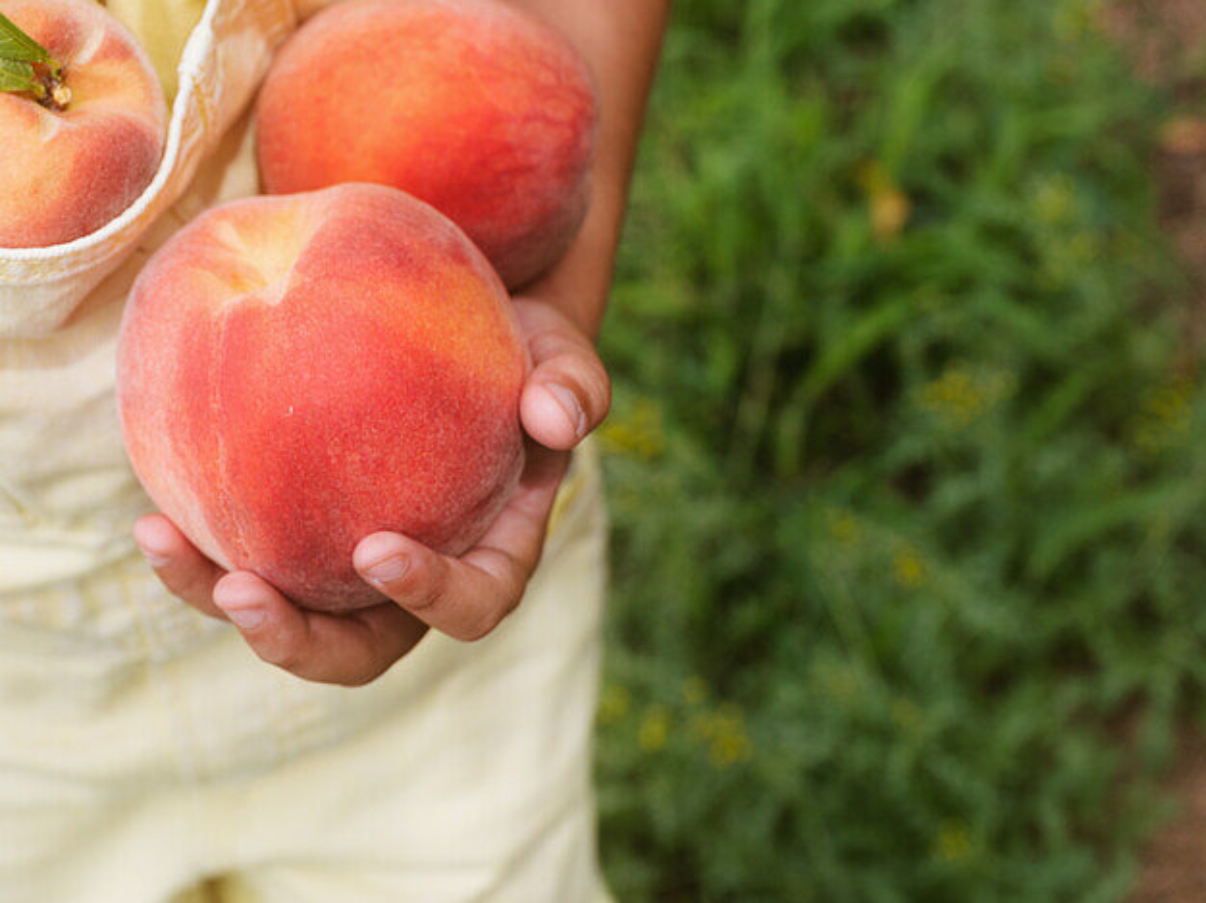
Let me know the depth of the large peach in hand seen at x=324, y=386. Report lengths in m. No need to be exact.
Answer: 0.52 m
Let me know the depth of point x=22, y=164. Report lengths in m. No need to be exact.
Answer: 0.51 m
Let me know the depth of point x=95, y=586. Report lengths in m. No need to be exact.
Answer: 0.64 m
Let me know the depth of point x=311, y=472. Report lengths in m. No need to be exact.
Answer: 0.52 m
